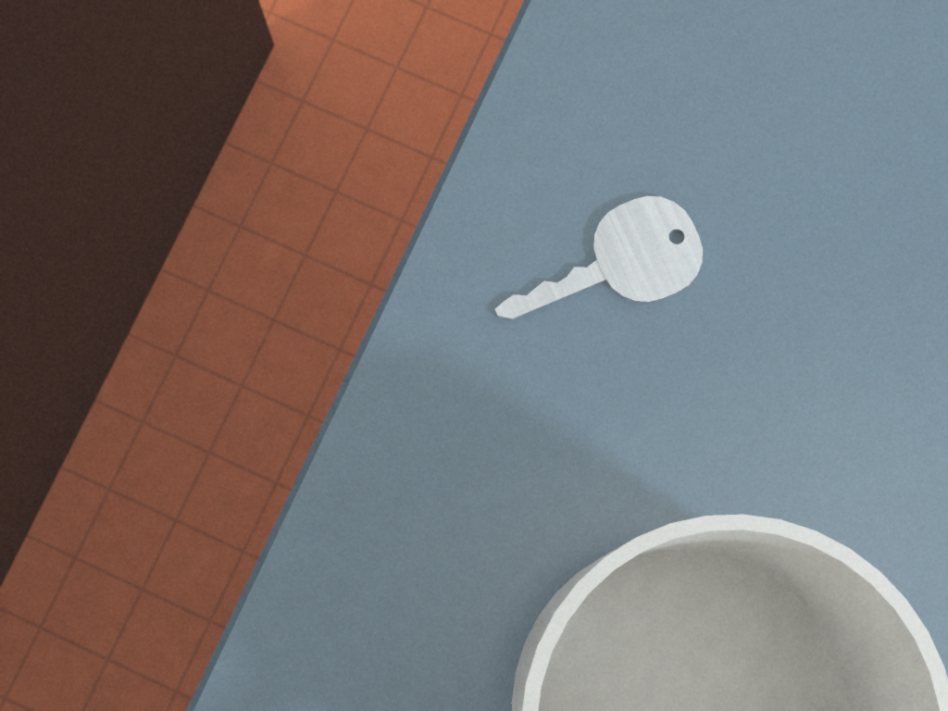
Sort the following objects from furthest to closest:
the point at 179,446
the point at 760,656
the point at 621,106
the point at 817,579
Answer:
the point at 179,446 → the point at 621,106 → the point at 760,656 → the point at 817,579

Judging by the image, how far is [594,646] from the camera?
0.356 meters

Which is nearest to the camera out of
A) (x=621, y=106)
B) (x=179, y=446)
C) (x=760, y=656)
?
(x=760, y=656)

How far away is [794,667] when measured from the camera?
355mm

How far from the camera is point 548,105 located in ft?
1.263

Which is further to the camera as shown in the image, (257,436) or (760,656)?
(257,436)

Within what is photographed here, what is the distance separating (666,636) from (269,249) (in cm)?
80.5

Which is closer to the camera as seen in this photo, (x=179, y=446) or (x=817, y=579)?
(x=817, y=579)

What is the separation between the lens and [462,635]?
14.20 inches

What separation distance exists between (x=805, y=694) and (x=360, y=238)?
2.642ft

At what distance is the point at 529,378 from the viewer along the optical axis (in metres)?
0.372

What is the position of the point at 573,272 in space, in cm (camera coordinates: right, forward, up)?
(2.5, 37.4, 2.1)

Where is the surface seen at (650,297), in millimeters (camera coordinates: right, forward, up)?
(44, 373, 15)

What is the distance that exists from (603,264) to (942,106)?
99 mm

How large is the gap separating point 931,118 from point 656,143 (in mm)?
72

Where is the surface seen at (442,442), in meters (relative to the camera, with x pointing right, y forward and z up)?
(-0.008, 0.369, -0.022)

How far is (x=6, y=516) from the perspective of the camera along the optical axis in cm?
102.2

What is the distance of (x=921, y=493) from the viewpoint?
1.203 feet

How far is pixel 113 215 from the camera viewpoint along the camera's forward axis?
972 millimetres

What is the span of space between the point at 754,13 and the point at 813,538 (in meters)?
0.161

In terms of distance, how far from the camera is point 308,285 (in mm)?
1117

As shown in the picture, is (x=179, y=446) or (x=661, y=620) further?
(x=179, y=446)
